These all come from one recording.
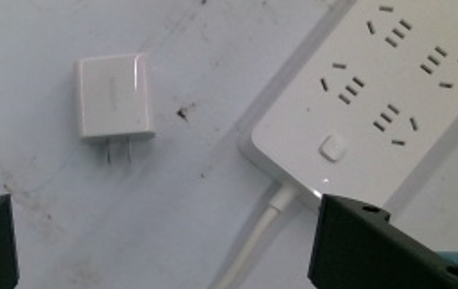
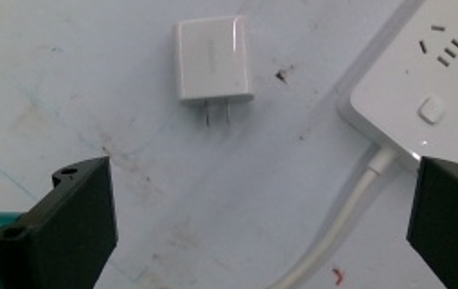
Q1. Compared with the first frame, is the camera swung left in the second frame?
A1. yes

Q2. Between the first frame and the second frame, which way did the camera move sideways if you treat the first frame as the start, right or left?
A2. left

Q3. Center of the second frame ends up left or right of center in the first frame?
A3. left

